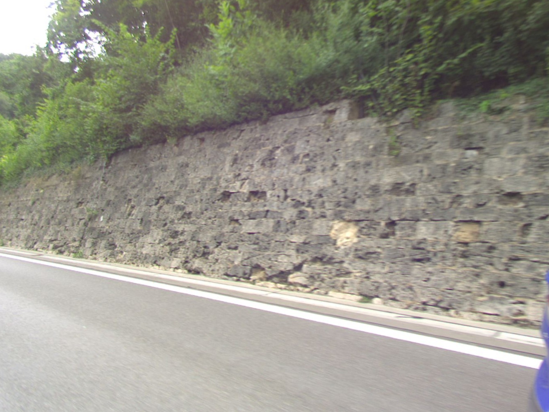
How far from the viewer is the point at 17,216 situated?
71.0 ft

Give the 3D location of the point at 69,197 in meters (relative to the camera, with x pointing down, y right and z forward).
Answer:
(-0.32, -8.67, 17.78)

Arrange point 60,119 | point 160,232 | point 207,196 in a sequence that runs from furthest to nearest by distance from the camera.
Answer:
point 60,119
point 160,232
point 207,196

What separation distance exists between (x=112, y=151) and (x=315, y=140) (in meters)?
9.99

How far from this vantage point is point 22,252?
18.5 metres

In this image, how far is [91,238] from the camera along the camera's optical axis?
48.5 feet

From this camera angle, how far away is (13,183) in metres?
24.2

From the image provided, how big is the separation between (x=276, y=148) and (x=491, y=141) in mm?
4835

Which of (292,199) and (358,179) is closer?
(358,179)

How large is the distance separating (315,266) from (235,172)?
3.86m

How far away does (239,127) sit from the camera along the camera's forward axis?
36.6ft

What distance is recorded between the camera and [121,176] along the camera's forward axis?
1520 cm

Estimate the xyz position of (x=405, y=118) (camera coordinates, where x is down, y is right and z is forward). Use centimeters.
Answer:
(-158, 244, 752)

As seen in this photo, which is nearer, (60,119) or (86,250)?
(86,250)

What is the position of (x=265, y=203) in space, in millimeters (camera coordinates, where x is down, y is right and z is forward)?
(-49, -182, 9248)

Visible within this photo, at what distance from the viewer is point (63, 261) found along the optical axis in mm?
14178

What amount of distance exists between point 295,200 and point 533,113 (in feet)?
14.9

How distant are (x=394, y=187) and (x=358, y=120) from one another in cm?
186

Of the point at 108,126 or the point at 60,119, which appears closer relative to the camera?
the point at 108,126

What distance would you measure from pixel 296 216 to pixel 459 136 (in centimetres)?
346

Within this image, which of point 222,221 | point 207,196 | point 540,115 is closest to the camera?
point 540,115

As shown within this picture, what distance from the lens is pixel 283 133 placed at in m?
9.74

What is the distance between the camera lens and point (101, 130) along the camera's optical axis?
17.0 meters
